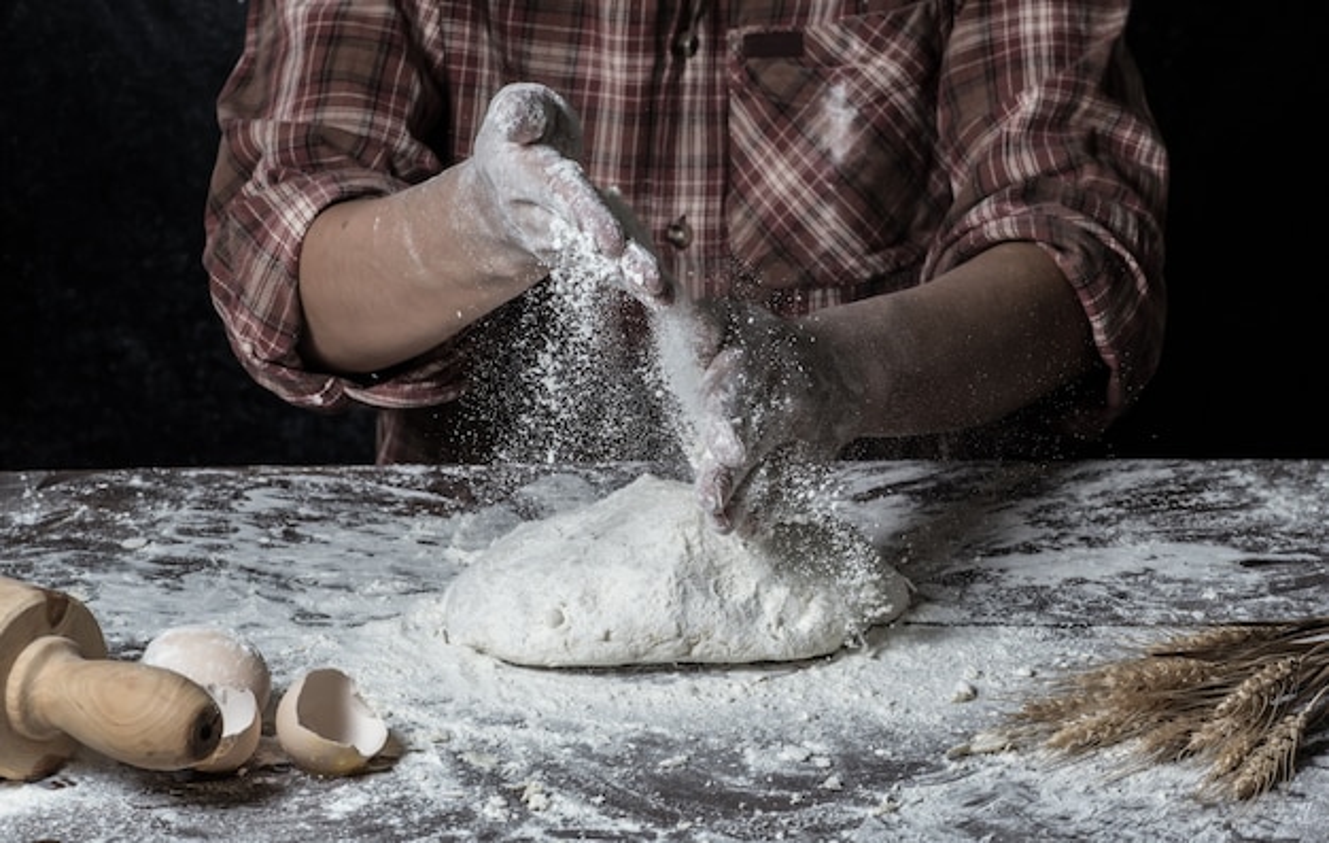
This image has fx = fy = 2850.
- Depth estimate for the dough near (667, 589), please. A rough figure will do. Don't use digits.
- one hundred fifty-four centimetres
